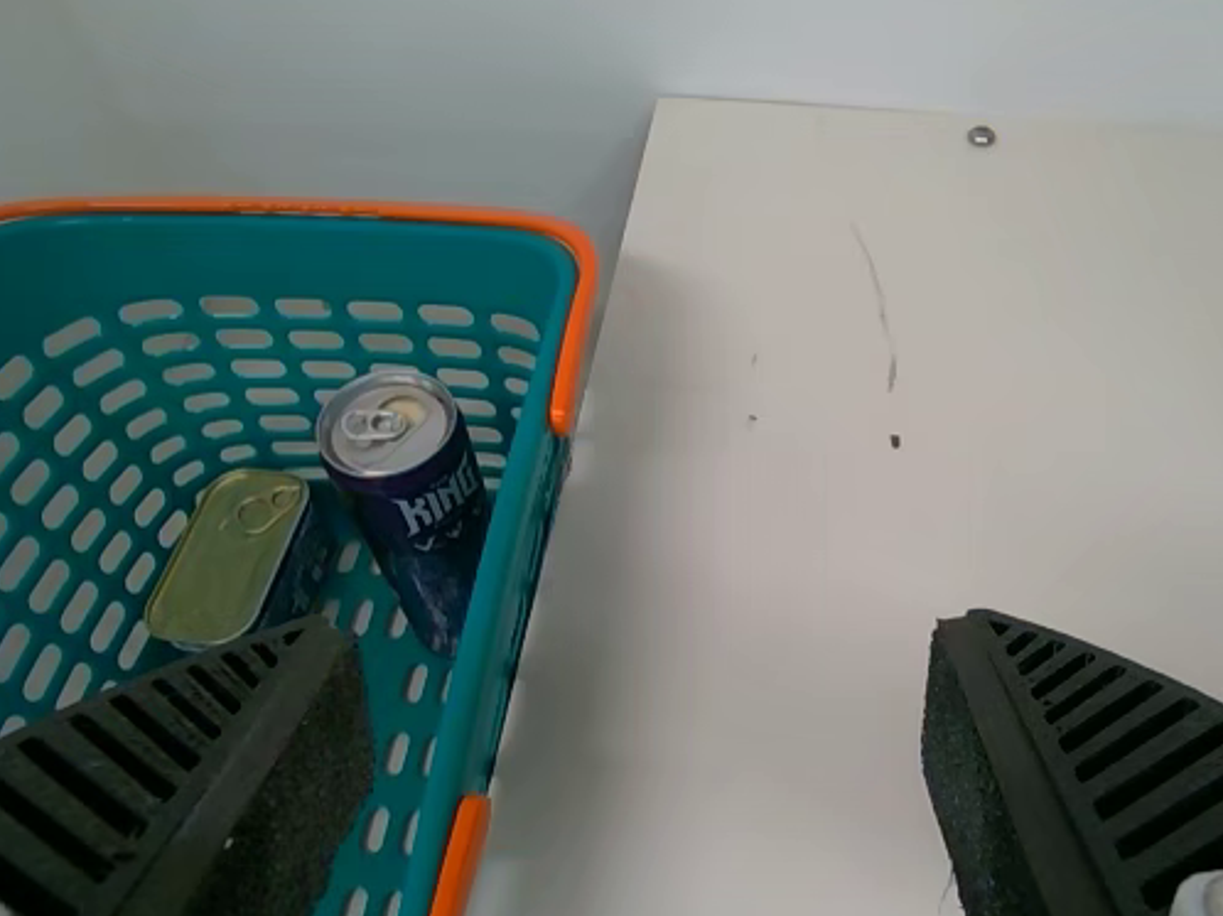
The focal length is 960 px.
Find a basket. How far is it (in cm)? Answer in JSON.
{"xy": [131, 349], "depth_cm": 44.2}
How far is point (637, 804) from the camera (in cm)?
30.7
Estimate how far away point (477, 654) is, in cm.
26.2
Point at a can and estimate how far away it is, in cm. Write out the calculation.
Location: (394, 435)
Endpoints: (363, 536), (480, 478)
Apparent size = √((480 − 363)² + (536 − 478)²) = 131 px
True size ≈ 5.3 cm
Distance = focal length × true size ÷ apparent size = 960 × 5.3 ÷ 131 = 38.8 cm
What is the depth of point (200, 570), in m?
0.466
